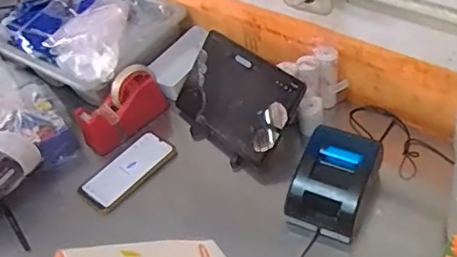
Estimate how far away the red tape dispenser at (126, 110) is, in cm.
94.7
